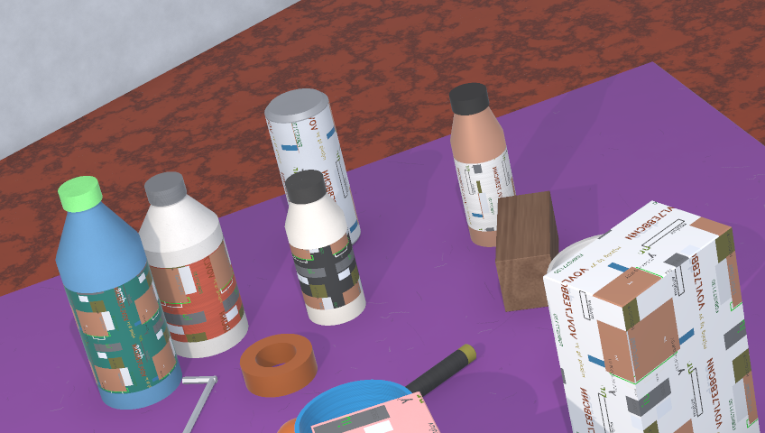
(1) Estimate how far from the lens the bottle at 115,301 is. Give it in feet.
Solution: That's 4.8 feet.
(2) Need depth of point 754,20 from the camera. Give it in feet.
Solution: Looks like 12.4 feet.
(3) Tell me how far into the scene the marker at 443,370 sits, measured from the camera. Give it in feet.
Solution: Close to 4.8 feet.
